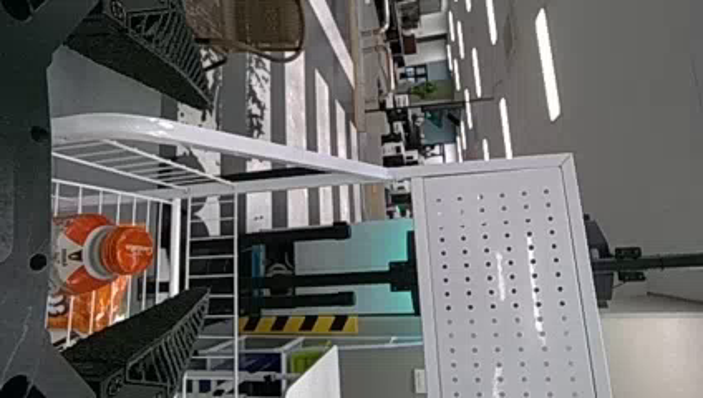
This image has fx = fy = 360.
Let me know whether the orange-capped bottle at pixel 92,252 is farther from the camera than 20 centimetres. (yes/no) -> Yes
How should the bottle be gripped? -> Gently around its body, without crushing it.
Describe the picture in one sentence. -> A sideways view of a bright indoor space shows a white wire basket holding an orange and white item, next to a white panel full of small holes, with black gripper fingers at the left edge.
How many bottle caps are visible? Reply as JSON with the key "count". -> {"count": 1}
